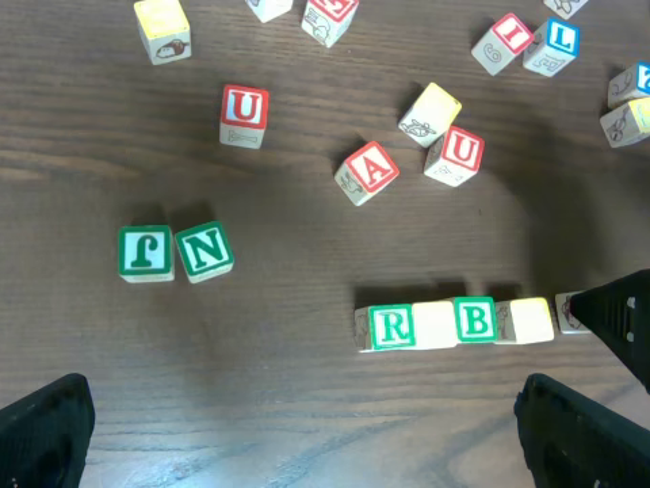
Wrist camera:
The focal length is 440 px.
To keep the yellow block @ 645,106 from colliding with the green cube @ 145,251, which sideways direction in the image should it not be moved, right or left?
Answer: Left.
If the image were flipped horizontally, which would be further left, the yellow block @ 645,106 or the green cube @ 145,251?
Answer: The yellow block.
